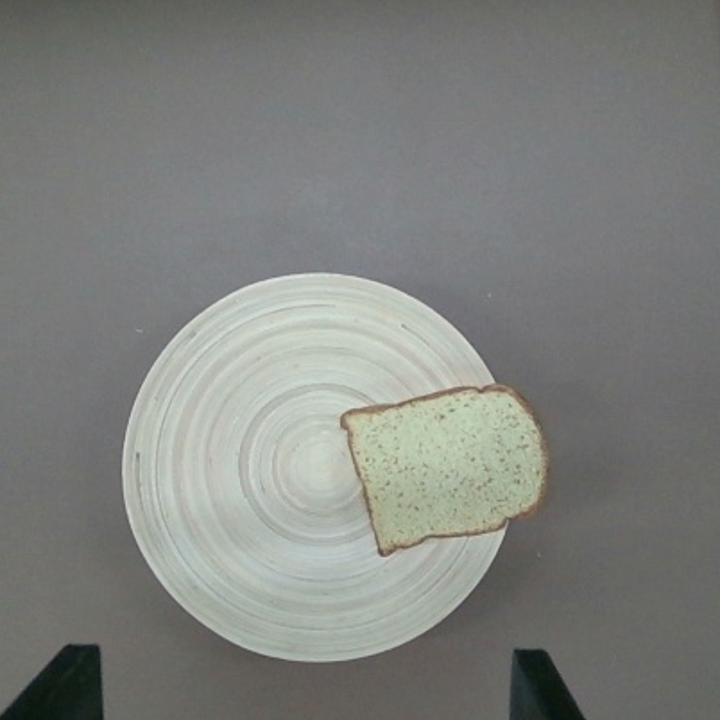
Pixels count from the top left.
**What side-to-side motion aligns the claw with the plate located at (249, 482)? No need to be exact. Use a full sentence.**
The side-to-side move that centers the gripper on the plate is 7 cm left.

**How much lateral travel brings the tool tip in line with the bread? No need to be exact. Use a full sentence.**
I need to move sideways to line up with the bread, and the move is 8 cm right.

**Robot self-check: advance 61 cm in gripper direction; still short of the plate? Return a boolean.**
false

**Could you estimate how far the bread is from the camera? No need to be exact. Use a full sentence.**
Relative to the camera, the bread sits at a depth of 51 cm.

